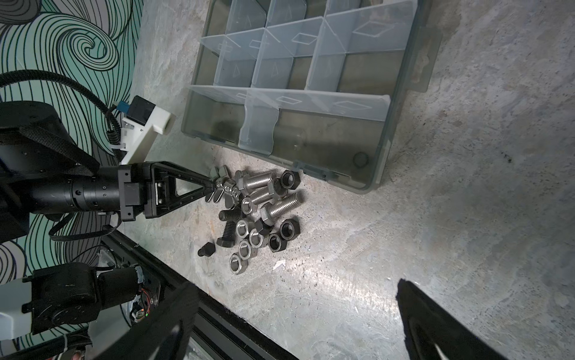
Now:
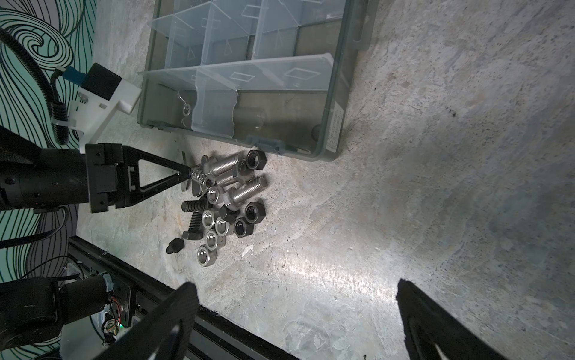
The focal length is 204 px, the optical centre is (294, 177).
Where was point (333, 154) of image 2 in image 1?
[377, 185]
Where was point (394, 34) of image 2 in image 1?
[447, 71]
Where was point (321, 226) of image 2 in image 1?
[358, 252]
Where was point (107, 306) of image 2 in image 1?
[137, 296]
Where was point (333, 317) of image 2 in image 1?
[365, 343]
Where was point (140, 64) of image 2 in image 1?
[181, 72]
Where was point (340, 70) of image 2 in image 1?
[395, 109]
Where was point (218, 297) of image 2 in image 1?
[246, 305]
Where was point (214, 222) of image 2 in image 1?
[248, 233]
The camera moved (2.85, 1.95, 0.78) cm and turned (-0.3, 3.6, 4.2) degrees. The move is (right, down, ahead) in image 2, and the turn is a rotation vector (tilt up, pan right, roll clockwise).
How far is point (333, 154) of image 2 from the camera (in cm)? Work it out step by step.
Same point in image 1: (377, 185)
Lens distortion: small
Corrected for the turn = (377, 185) rotated by (0.3, -3.6, -4.2) degrees = (363, 178)
Shift in x = 363 − 333 = 30 px
Pixels from centre = 363 − 294 = 69 px
Depth = (focal length × move right − pixels from centre × move ahead) ÷ shift = (204 × 2.85 − 69 × 0.78) ÷ 30 = (581.4 − 53.82) ÷ 30 = 527.58 ÷ 30 = 17.6 cm
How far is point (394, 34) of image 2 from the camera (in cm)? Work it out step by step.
Same point in image 1: (447, 71)
Lens distortion: small, but non-square pixels can throw off triangulation
Depth by eye ≈ 17.1 cm
